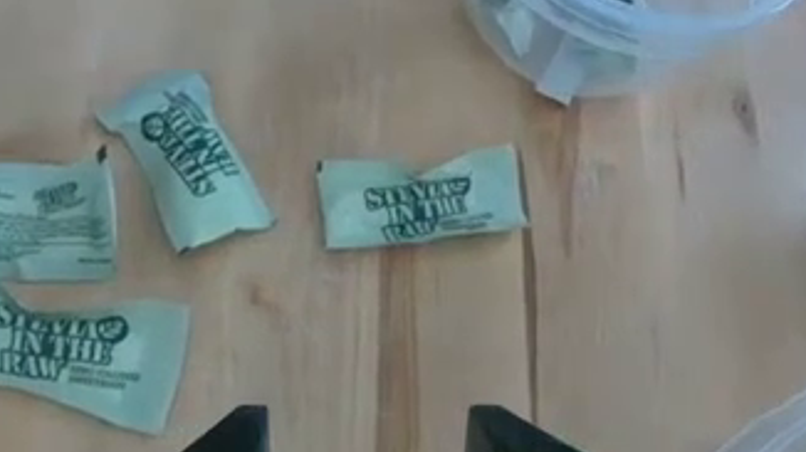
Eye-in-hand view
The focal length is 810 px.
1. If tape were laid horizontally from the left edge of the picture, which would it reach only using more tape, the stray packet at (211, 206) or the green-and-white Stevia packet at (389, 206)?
the green-and-white Stevia packet
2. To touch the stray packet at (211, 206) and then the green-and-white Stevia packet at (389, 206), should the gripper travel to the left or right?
right
